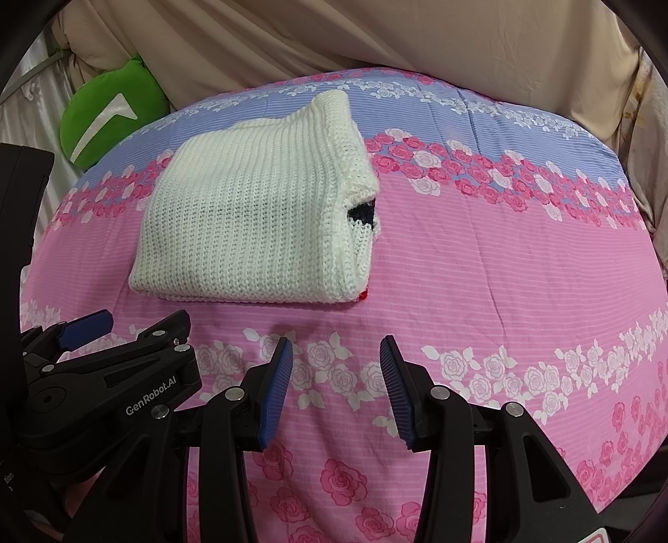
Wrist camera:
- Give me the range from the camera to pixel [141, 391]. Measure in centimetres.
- I'd estimate 6 cm.
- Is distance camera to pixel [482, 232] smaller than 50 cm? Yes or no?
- Yes.
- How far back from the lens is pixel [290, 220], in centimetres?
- The depth is 18 cm.
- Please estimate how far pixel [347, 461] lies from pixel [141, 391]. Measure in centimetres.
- roughly 15 cm
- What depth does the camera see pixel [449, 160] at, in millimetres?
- About 282 mm from the camera.
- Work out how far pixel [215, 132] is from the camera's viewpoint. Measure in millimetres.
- Roughly 237 mm.
